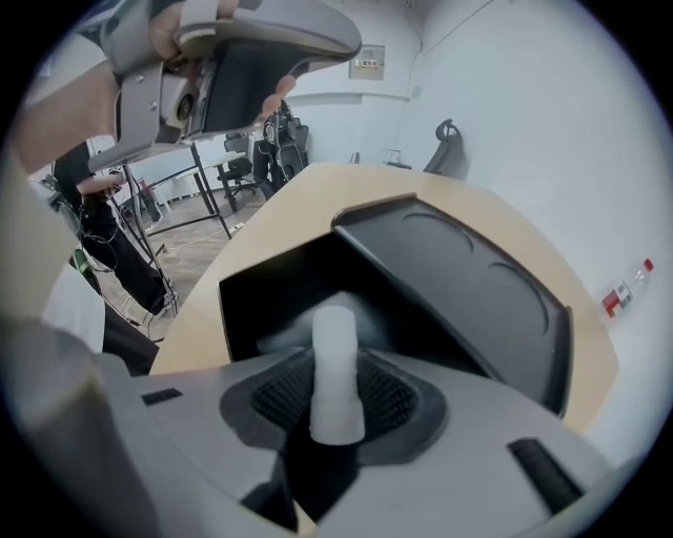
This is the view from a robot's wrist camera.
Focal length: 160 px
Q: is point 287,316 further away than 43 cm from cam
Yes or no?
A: No
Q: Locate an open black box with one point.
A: 259,301
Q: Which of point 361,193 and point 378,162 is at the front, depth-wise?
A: point 361,193
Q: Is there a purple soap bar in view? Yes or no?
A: No
